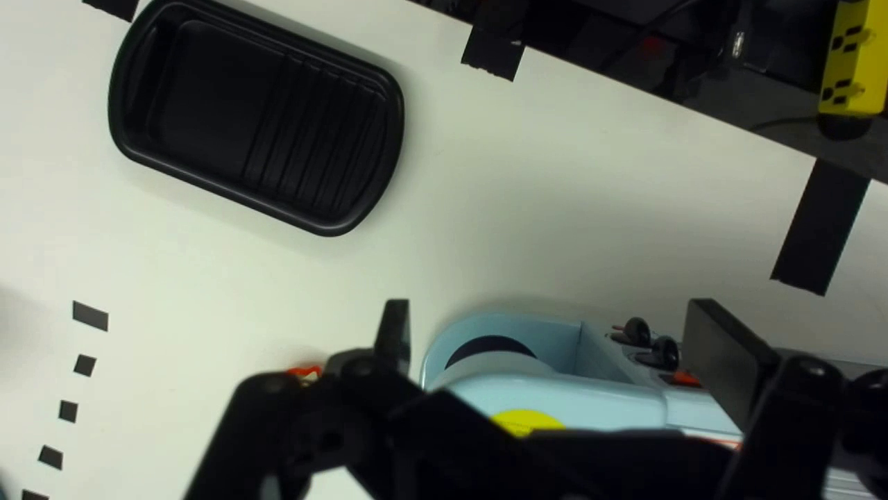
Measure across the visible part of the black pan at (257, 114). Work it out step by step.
Real size: about 26.2 cm
Edge pixels: (116, 58), (394, 169)
Size in pixels = sqrt((394 - 116)^2 + (169 - 58)^2) = 299 px
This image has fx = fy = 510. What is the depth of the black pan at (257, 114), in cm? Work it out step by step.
Depth = focal length * real size / size in pixels = 510 * 26.2 / 299 = 44.7 cm
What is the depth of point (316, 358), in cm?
48.5
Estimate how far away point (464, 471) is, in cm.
8.0
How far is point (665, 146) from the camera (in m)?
0.46
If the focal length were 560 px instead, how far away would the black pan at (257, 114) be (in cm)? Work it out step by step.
Depth = focal length * real size / size in pixels = 560 * 26.2 / 299 = 49.1 cm
